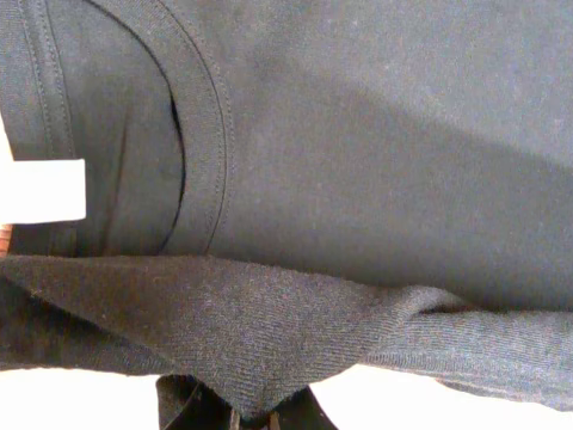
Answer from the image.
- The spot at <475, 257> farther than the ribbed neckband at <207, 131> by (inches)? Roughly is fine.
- 2 in
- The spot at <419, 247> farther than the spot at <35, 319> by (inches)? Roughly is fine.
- 4 in
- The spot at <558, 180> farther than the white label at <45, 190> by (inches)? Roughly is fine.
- 3 in
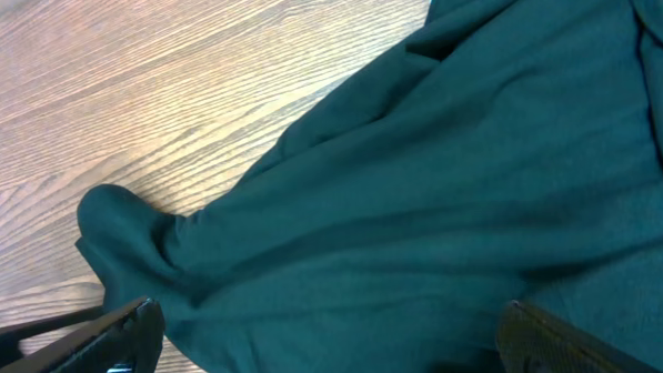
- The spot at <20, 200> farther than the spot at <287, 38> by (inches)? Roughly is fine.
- 2 in
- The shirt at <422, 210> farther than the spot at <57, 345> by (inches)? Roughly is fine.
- 8 in
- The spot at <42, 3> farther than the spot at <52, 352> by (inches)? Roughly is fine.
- 16 in
